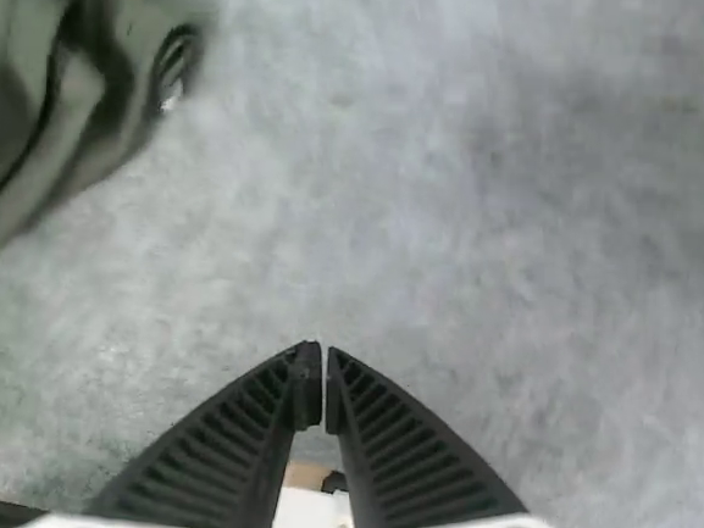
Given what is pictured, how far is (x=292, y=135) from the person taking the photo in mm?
198

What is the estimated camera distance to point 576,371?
0.226 m

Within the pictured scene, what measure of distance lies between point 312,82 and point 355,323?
9.3cm

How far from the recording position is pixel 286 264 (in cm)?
21.2

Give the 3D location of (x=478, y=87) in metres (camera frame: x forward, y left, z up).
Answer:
(0.193, -0.044, 0.062)

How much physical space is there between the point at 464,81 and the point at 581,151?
0.050 m

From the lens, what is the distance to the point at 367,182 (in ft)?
0.664

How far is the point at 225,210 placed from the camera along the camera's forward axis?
0.676 feet

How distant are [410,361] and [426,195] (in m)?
0.069

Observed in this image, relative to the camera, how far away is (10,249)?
0.211m

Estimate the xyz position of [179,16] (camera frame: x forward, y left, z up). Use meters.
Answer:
(0.186, 0.057, 0.082)

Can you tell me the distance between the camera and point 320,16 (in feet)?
0.611

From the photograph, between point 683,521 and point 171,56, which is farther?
point 683,521

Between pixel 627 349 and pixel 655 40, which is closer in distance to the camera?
pixel 655 40

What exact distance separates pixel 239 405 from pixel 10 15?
162mm

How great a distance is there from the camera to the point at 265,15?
0.611ft

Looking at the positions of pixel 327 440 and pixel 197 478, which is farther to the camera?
pixel 327 440

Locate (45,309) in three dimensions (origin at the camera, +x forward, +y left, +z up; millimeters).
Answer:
(218, 120, -18)

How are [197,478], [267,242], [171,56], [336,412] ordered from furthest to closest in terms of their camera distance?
[267,242] → [171,56] → [336,412] → [197,478]

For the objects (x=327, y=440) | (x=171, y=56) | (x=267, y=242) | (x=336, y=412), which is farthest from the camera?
(x=327, y=440)

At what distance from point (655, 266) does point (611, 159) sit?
47 mm

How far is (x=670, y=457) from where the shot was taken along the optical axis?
23.9 centimetres

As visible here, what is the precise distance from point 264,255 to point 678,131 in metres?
0.158
